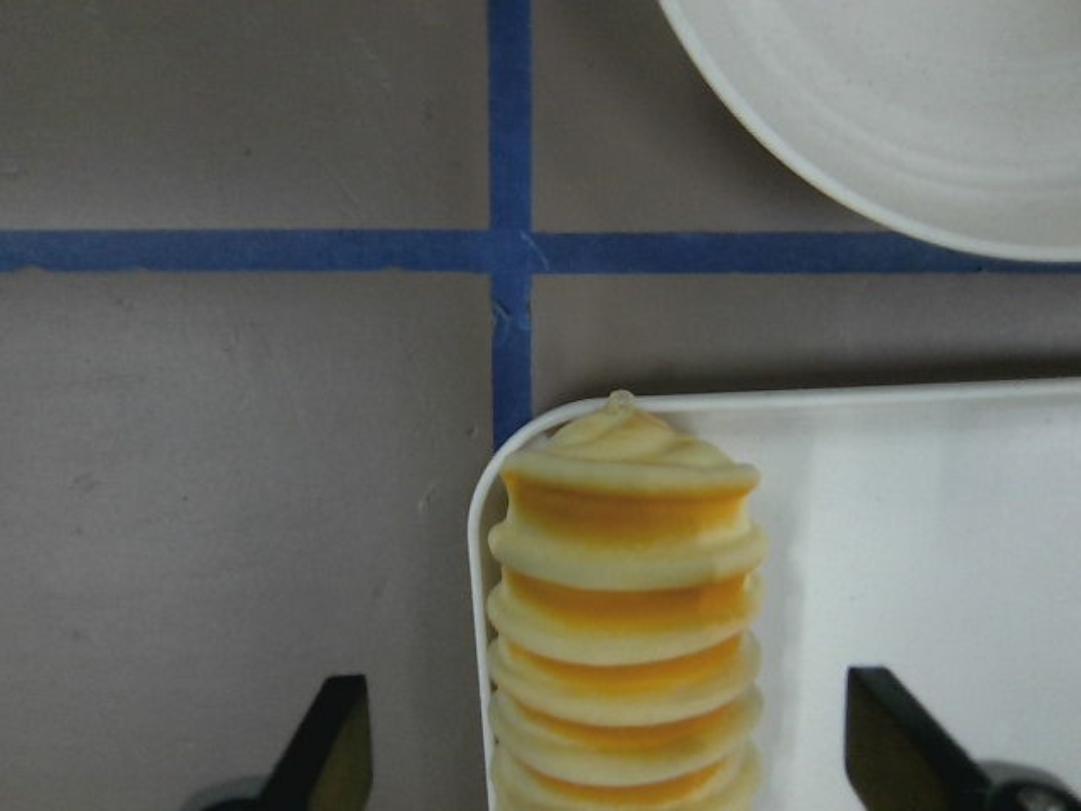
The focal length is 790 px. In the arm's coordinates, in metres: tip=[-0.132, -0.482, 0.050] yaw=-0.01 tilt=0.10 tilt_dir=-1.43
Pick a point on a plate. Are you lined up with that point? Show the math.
Plate: pixel (929, 114)
Where the gripper would land: (599, 672)
Error right in the image ≈ 0.078 m
Error up in the image ≈ 0.116 m
Image right, in the arm's axes = (cos(yaw), sin(yaw)) = (cos(-0.01), sin(-0.01)) = (1.000, -0.010)
Image up, in the arm's axes = (-sin(yaw), cos(yaw)) = (0.010, 1.000)
Move = error right × image right + error up × image up = 0.078 × (1.000, -0.010) + 0.116 × (0.010, 1.000) = (0.079, 0.115) m
New position = tip + move = (-0.132, -0.482) + (0.079, 0.115) = (-0.053, -0.367) m
Length of the move = √(0.079² + 0.115²) = 0.140 m
Lined up (within 0.02 m)? 0.140 ≥ 0.02, so no
